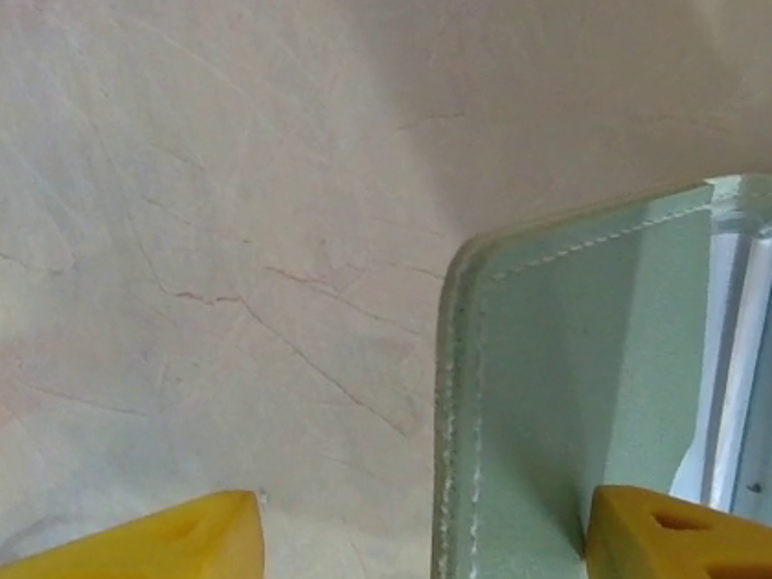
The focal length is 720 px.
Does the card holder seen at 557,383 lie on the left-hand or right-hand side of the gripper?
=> right
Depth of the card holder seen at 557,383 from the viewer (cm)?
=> 8.5
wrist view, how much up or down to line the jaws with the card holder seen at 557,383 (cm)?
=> 2.1 up
